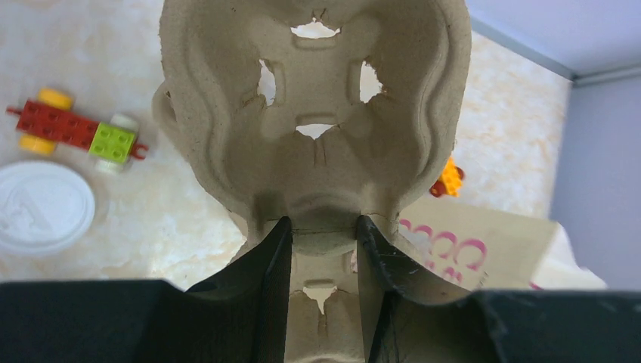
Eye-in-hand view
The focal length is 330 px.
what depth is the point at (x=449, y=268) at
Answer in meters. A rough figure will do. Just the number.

0.31

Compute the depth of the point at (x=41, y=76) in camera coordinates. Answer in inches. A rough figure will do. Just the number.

13

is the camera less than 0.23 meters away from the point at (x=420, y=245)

No

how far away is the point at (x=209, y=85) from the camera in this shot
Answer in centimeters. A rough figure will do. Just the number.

11

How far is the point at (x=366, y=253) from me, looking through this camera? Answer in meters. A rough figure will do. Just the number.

0.10

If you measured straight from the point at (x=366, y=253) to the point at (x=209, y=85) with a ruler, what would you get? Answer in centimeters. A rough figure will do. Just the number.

8

